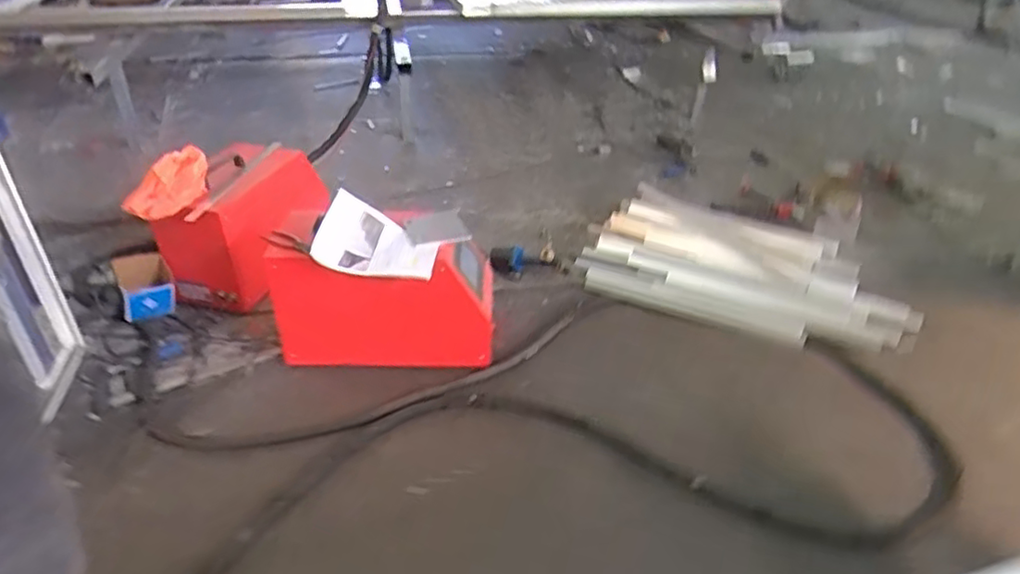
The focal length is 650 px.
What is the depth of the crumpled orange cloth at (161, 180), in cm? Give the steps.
Endpoints: (127, 212), (203, 151)
Physical size ≈ 26.4 cm
Size in the image = sqrt((203 - 127)^2 + (212 - 151)^2) = 97 px
Distance from the camera = focal length * physical size / size in the image = 650 * 26.4 / 97 = 176.9 cm
